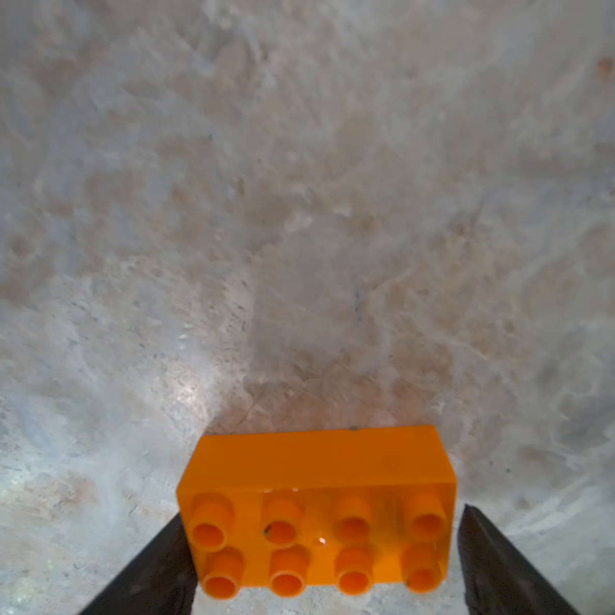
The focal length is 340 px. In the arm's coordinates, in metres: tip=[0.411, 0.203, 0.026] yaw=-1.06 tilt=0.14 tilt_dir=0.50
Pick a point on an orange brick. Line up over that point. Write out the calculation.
Orange brick: pixel (315, 512)
Spot straight below the gripper: (326, 522)
Offset right in the picture ≈ -0.002 m
Offset up in the picture ≈ 0.015 m
Picture right, in the arm's axes = (cos(yaw), sin(yaw)) = (cos(-1.06), sin(-1.06)) = (0.489, -0.872)
Picture up, in the arm's axes = (-sin(yaw), cos(yaw)) = (0.872, 0.489)
Move = offset right · picture right + offset up · picture up = -0.002 · (0.489, -0.872) + 0.015 · (0.872, 0.489) = (0.012, 0.009) m
Target = tip + move = (0.411, 0.203) + (0.012, 0.009) = (0.423, 0.212) m
Distance to move = √(0.012² + 0.009²) = 0.015 m
Lined up before moving (within 0.02 m)? 0.015 < 0.02, so yes
